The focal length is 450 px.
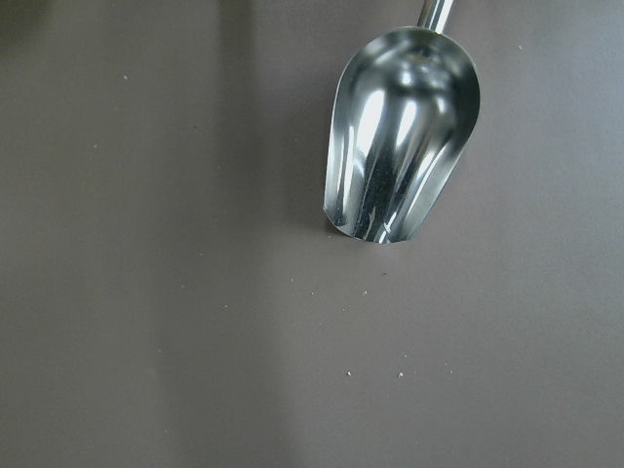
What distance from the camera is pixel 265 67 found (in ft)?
1.13

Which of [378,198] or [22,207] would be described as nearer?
[378,198]

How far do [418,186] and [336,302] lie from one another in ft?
0.35

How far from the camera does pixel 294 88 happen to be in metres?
0.34

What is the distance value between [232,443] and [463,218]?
0.25 m

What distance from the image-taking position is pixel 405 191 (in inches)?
12.56

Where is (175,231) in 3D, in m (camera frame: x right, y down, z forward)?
(-0.105, -0.001, 0.345)

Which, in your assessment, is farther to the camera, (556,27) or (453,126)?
(556,27)

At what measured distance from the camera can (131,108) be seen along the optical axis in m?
0.34

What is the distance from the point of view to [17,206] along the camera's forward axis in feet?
1.14

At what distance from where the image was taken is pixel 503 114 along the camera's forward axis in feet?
1.12

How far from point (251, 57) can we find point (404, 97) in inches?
4.77

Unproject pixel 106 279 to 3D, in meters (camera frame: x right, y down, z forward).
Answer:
(-0.158, 0.036, 0.345)

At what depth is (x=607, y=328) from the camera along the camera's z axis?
13.42 inches

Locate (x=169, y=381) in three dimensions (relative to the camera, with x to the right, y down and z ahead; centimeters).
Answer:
(-11.0, 11.4, 34.5)

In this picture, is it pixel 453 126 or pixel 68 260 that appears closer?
pixel 453 126

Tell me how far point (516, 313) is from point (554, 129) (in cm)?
14.3

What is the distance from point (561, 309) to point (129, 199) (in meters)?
0.34

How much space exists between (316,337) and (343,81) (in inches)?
7.38

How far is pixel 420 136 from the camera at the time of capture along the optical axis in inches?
12.43

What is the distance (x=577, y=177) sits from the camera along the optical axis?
341 millimetres
